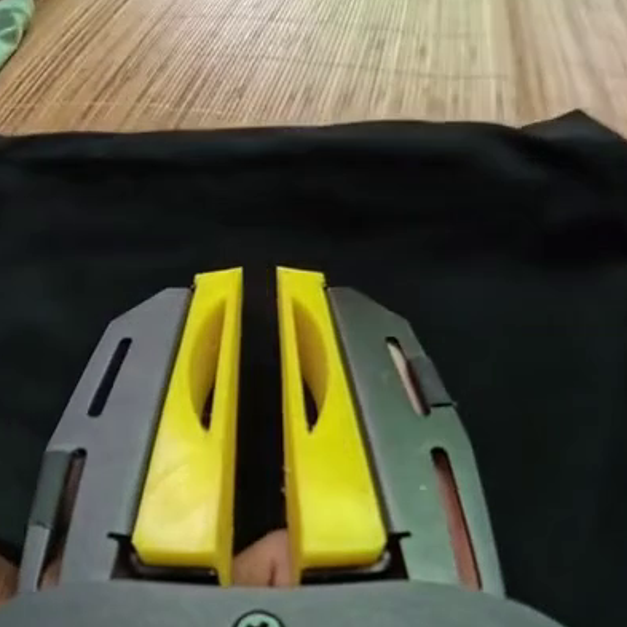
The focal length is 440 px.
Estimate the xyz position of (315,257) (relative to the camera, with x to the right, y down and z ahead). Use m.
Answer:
(0.001, -0.025, 0.194)

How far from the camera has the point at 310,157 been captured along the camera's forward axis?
0.666ft

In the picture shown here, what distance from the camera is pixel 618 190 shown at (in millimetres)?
192

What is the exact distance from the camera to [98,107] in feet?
0.957

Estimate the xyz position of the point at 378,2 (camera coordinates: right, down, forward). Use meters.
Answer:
(0.062, -0.266, 0.327)

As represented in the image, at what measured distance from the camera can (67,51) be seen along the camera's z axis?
0.336 meters

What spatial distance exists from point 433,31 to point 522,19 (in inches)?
3.61

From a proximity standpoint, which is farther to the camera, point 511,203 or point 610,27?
point 610,27

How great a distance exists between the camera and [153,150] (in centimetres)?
21.7

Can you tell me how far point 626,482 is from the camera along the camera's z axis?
0.465 feet

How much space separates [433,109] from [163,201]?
0.596ft

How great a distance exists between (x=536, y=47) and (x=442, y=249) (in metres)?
0.245

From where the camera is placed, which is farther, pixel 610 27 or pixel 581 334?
pixel 610 27

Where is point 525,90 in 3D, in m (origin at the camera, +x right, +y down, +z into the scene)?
(0.153, -0.155, 0.273)

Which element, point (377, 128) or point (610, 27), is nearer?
point (377, 128)

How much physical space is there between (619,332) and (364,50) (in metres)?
0.258

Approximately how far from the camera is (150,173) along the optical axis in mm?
212

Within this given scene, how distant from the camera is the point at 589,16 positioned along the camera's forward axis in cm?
31.8

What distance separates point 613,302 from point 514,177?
75mm

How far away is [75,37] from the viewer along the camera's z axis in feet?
1.136

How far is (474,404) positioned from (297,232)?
0.104 meters
